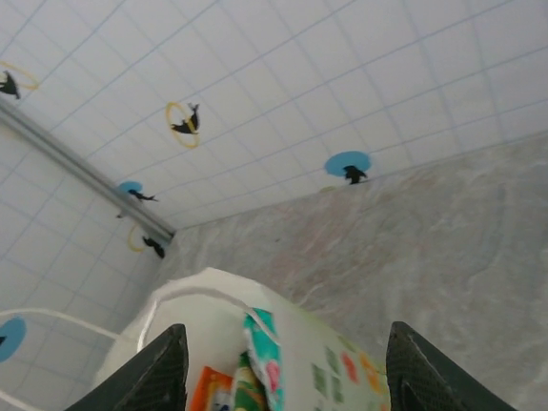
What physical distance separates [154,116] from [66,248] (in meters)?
0.377

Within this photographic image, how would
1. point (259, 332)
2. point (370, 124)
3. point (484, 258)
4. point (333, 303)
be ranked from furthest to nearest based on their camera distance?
point (370, 124) > point (333, 303) > point (484, 258) > point (259, 332)

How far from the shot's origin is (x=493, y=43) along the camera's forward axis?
17.88 inches

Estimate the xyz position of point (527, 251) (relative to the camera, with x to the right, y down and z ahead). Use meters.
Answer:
(0.294, 0.053, 0.423)

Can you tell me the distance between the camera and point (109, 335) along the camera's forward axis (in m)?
0.831

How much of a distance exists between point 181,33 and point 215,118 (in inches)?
6.21

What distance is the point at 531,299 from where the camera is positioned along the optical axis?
0.390 meters

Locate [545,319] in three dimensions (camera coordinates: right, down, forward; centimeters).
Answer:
(27.7, 11.7, 37.2)

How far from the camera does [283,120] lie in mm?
638

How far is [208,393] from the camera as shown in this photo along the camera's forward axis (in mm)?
353

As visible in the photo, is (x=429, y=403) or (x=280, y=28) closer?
(x=429, y=403)

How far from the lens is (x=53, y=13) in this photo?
57.9 centimetres

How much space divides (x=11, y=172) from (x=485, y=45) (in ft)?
2.894

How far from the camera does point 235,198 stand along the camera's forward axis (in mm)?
850

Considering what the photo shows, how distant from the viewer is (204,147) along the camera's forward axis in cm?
73.8

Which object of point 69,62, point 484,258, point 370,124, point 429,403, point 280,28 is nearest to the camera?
point 429,403

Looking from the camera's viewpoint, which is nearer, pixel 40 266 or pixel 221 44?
pixel 221 44

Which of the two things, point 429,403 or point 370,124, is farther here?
point 370,124

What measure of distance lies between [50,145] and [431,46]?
78.5cm

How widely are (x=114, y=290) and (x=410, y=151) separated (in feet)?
2.406

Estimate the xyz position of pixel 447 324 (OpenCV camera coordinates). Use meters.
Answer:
(0.202, 0.139, 0.428)

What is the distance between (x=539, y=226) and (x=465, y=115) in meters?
0.195

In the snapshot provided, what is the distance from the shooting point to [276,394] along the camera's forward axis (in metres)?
0.273
